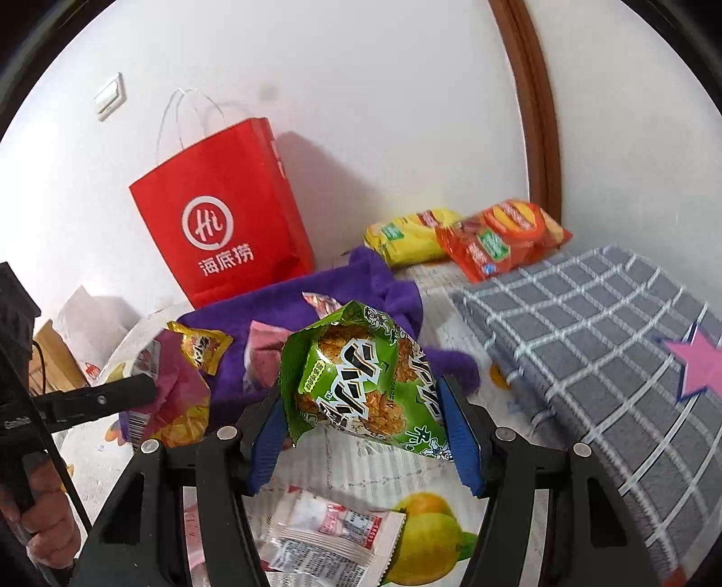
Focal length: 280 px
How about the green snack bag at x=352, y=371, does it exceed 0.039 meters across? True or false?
True.

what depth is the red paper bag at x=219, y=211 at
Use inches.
Approximately 13.1 inches.

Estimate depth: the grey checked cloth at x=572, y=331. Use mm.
Approximately 185 millimeters.

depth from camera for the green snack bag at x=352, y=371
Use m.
Approximately 0.092 meters.

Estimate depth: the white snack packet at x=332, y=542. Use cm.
Approximately 11.4 centimeters.

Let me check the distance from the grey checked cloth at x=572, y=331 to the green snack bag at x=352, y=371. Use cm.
Approximately 20.1 centimeters.

